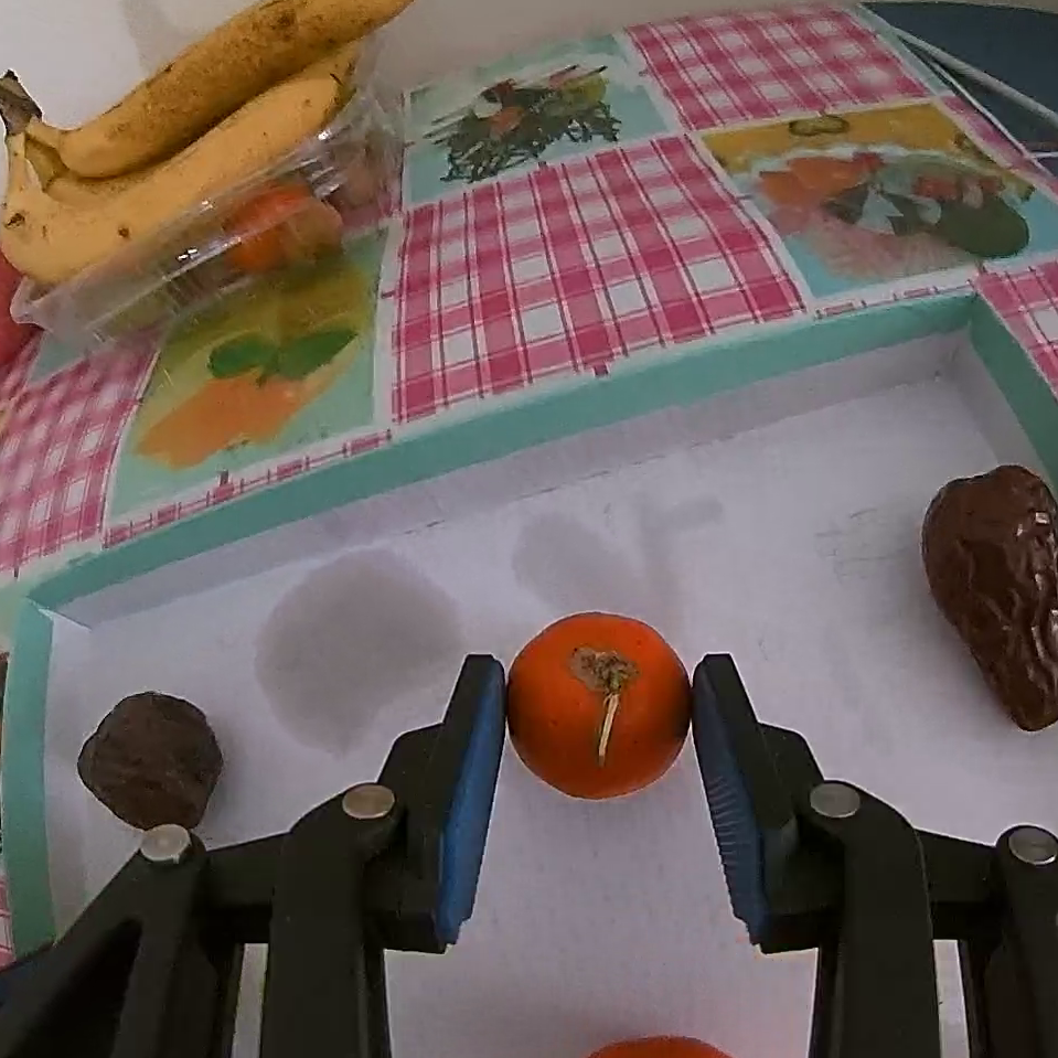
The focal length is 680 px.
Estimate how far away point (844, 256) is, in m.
0.189
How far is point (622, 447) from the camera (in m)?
0.167
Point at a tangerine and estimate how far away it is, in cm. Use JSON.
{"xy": [597, 686], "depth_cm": 11.8}
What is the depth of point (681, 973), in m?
0.115
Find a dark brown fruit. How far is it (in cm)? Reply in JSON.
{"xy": [995, 552], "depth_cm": 11.5}
